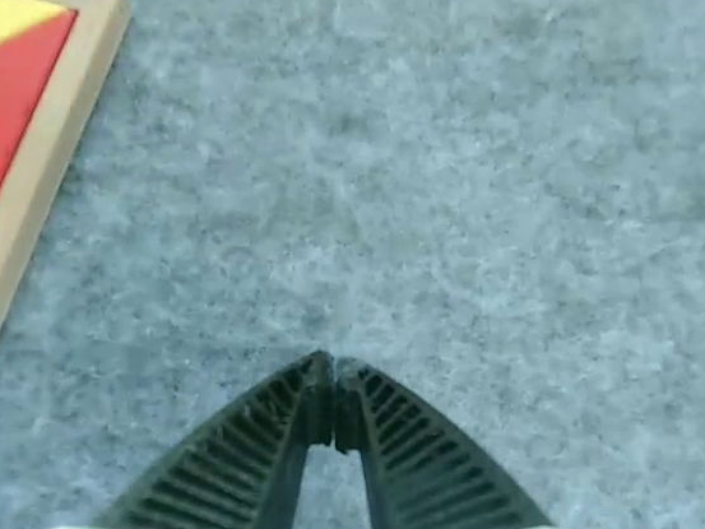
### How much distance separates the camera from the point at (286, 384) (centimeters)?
11.4 cm

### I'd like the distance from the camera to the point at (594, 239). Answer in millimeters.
154 mm

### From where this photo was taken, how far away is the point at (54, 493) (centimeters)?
14.3 cm

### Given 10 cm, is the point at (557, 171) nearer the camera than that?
No

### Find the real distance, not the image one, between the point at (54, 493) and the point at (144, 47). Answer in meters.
0.126 m

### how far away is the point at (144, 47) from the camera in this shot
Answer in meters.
0.176 m

